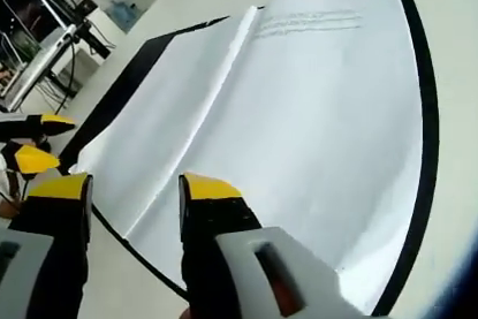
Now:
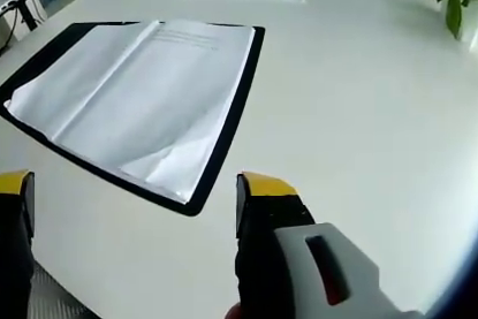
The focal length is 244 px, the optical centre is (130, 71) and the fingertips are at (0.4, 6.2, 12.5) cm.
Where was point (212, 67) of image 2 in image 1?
[368, 51]
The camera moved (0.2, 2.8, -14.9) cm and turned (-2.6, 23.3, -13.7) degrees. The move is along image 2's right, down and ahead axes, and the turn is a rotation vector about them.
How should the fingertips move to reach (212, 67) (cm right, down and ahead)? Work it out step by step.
Match in image 1: (368, 51)
Lens distortion: too large to triangulate
Depth ≈ 31.8 cm
Right of the camera ≈ 11.1 cm
Down from the camera ≈ -0.6 cm
From the fingertips = (right, down, depth) - fingertips = (11.1, -0.6, 31.8) - (0.4, 6.2, 12.5) = (10.7, -6.8, 19.3) cm
If I closed now, would that point be between the fingertips? no
